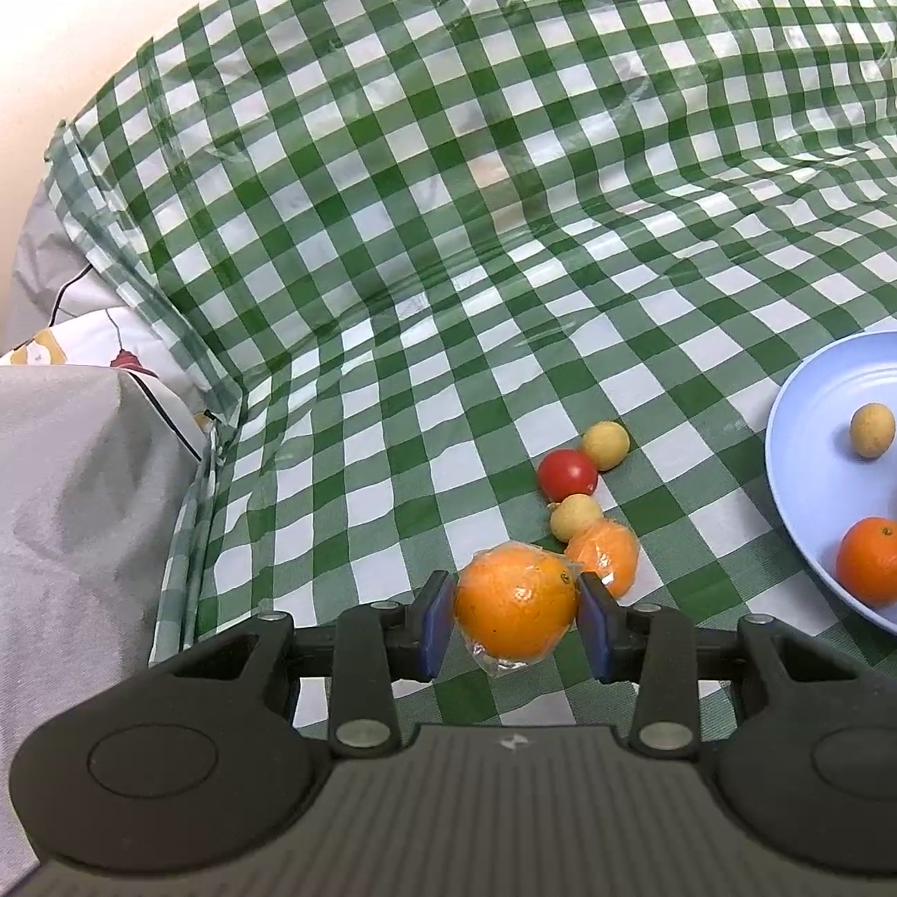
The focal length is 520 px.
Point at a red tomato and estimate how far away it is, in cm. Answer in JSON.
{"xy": [564, 473], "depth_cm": 28.1}
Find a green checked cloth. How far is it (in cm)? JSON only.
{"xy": [422, 238], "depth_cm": 48.0}
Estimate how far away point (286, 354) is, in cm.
50.5
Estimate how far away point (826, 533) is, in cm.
21.4
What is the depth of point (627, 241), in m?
0.442
